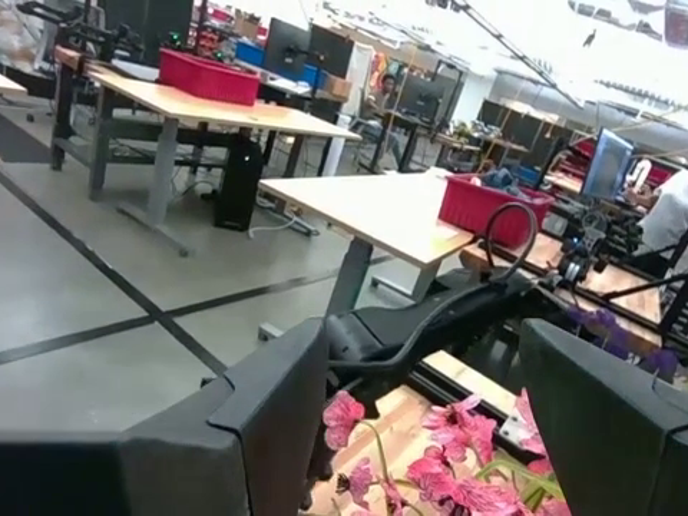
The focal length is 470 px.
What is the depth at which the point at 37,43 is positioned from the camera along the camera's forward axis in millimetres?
4564

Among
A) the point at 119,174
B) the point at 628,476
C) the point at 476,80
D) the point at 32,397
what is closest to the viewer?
the point at 628,476

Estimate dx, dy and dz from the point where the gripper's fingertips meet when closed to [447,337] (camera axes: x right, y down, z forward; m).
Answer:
(0.073, 0.052, 0.303)

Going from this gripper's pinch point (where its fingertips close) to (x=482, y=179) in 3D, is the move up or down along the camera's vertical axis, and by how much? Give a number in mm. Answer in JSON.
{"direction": "up", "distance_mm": 387}

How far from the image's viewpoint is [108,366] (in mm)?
1921

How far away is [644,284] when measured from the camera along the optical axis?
1.894m

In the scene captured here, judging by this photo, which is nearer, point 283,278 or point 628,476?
point 628,476

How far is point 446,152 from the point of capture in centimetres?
496.5

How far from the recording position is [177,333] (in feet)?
7.319

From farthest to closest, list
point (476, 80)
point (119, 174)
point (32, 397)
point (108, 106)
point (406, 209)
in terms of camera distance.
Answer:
point (476, 80) > point (119, 174) > point (108, 106) > point (406, 209) > point (32, 397)

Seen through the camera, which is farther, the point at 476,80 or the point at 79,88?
the point at 476,80

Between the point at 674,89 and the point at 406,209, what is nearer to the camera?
the point at 406,209

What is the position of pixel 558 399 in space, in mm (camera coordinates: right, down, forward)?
(41, 27, 84)

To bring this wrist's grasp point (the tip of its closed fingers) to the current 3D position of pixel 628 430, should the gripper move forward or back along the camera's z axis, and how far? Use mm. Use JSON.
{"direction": "back", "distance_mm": 43}

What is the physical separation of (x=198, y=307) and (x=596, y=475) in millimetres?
2543

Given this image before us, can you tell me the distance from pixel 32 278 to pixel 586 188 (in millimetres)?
3105

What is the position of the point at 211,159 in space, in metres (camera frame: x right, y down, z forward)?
(-1.066, -0.797, 3.893)

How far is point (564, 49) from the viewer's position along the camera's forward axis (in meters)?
4.416

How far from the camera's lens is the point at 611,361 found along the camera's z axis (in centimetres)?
7.8

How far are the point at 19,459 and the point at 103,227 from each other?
10.794 ft

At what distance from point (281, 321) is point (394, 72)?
11.514 ft

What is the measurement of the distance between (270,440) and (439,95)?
5.354 m

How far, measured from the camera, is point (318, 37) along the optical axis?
15.047 feet

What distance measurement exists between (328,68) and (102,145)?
95.92 inches

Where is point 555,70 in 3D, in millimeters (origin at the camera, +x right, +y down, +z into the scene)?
(2151, -1904, 4533)

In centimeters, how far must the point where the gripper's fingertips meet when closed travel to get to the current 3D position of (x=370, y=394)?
26.8

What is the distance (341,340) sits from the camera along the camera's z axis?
380 mm
